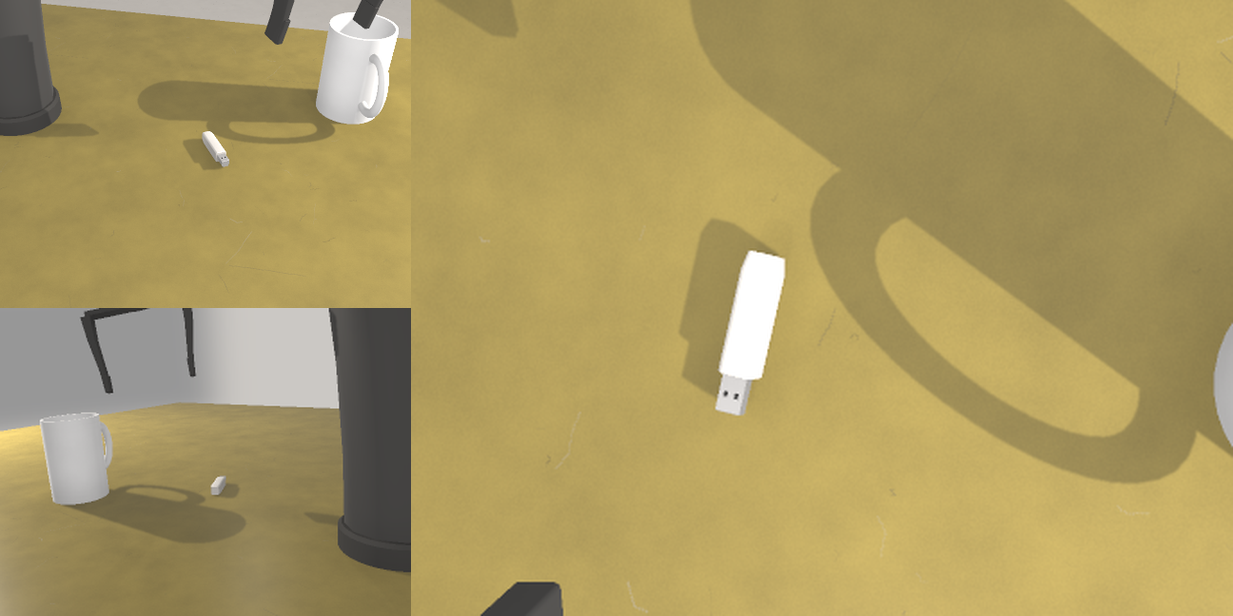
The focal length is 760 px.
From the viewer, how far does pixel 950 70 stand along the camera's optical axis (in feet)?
0.784

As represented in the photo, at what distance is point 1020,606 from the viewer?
22.6 centimetres

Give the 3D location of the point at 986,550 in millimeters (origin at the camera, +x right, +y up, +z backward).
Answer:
(51, -76, -230)

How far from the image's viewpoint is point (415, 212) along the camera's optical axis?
290 mm

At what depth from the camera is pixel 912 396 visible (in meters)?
0.238

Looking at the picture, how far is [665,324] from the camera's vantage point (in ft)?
0.862

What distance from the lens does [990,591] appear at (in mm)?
229

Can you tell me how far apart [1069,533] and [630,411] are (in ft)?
0.488

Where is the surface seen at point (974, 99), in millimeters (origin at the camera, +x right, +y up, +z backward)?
(48, 65, -237)

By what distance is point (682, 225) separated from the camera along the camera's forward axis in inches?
10.33

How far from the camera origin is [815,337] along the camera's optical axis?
24.8 centimetres

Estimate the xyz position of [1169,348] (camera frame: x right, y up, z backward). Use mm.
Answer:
(105, -12, -216)

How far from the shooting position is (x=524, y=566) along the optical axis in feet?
0.898
